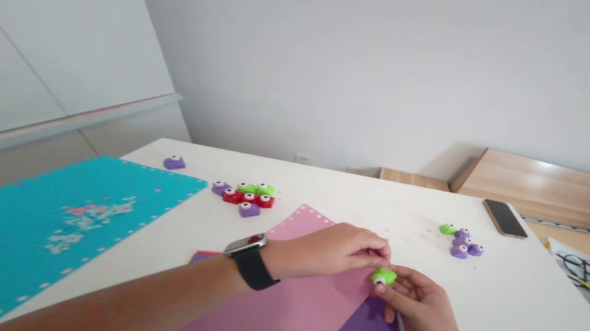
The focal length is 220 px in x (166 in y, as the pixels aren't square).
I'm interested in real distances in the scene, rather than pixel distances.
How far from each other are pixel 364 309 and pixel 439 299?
11.2cm

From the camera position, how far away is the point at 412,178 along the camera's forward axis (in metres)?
1.05

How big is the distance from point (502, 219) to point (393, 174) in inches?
26.04

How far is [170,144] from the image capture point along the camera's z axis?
640 mm

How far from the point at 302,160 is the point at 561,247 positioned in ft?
4.38

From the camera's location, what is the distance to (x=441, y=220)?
443mm

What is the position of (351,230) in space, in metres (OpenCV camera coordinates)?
(0.067, 0.106, 0.259)

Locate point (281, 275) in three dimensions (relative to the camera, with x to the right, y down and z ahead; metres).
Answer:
(-0.015, 0.152, 0.232)

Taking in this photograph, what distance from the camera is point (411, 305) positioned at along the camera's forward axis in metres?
0.20

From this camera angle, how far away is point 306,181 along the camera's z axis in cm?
55.8

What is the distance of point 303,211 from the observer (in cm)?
39.8

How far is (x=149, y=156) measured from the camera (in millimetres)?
593

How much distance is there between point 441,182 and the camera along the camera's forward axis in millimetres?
1051

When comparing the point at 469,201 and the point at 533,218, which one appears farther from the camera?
the point at 533,218

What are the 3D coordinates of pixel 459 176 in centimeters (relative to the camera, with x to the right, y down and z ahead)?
(84.9, 5.7, 97.1)

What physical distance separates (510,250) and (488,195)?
716 millimetres

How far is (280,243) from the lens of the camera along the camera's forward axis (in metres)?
0.25

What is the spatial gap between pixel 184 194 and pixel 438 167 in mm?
1088

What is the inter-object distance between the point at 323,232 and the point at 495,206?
578mm
